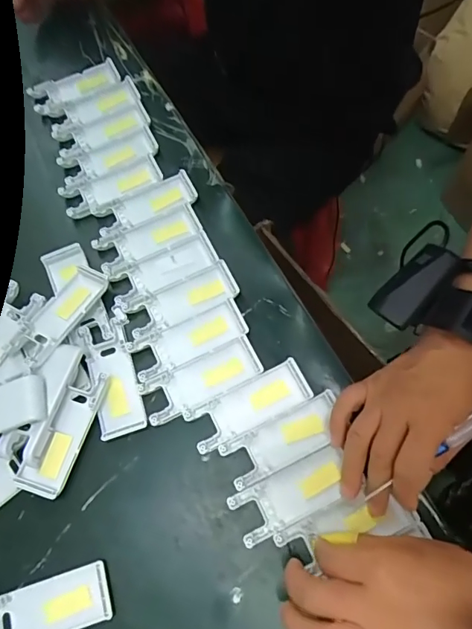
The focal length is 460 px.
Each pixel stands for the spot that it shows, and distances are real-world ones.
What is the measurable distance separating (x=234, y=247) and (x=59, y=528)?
28.6 cm

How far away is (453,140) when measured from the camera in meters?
1.322

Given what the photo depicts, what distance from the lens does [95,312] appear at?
433 millimetres

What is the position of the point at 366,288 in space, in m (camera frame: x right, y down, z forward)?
(0.337, -0.068, 1.189)

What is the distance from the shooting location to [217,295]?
17.13 inches

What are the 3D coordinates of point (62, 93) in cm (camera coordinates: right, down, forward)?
(-20.2, -25.9, 53.9)

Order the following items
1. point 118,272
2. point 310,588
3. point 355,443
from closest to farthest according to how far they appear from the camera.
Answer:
point 310,588
point 355,443
point 118,272

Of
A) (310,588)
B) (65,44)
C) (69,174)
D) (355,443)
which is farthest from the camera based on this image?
(65,44)

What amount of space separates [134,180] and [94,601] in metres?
0.387

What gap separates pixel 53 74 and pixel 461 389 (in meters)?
0.565

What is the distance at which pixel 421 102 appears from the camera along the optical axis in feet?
4.426

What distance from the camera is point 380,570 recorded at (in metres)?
0.277

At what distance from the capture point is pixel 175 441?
1.275ft

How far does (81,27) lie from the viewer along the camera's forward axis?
58.3 cm

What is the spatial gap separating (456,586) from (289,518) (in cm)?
12.4

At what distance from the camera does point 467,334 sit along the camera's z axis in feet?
1.121

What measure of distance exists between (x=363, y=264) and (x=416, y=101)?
527 mm

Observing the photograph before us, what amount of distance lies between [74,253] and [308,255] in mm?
716

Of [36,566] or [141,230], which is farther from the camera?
[141,230]

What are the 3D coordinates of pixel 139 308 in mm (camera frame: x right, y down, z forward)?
(-90, -5, 432)

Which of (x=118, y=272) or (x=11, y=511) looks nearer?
(x=11, y=511)

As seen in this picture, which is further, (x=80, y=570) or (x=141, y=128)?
(x=141, y=128)

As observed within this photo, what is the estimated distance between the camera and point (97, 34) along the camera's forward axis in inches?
22.86
